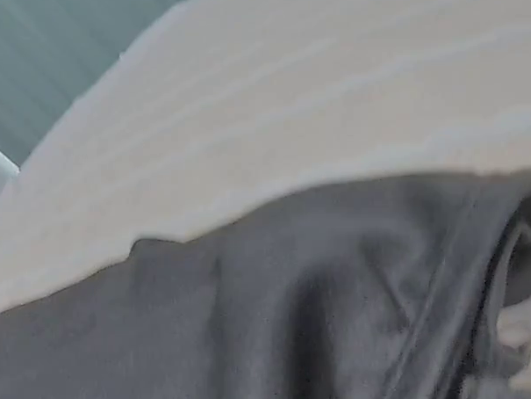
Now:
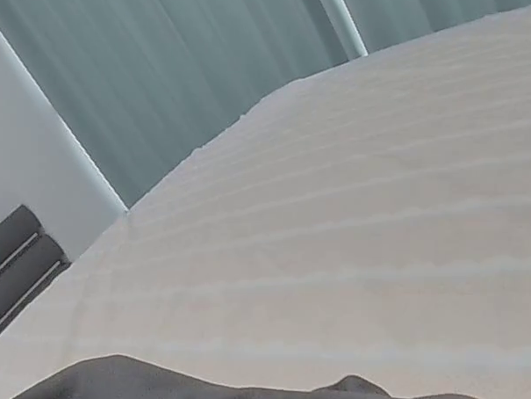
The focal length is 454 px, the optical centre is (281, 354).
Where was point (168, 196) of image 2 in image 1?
[50, 146]
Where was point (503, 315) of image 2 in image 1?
[349, 127]
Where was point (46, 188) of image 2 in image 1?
out of view
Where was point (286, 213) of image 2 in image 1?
[147, 118]
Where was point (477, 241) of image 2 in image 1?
[324, 74]
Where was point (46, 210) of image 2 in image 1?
out of view
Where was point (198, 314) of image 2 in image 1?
[63, 235]
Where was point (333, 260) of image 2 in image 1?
[185, 140]
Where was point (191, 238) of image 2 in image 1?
[64, 173]
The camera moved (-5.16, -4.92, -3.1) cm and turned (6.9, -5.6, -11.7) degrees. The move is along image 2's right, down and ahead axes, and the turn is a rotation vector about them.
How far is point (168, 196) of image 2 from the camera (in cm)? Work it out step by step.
In image 1: (50, 146)
Lens distortion: too large to triangulate
Depth ≈ 85.6 cm
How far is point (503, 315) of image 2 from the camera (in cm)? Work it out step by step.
In image 1: (349, 127)
Lens distortion: too large to triangulate
Depth ≈ 23.2 cm
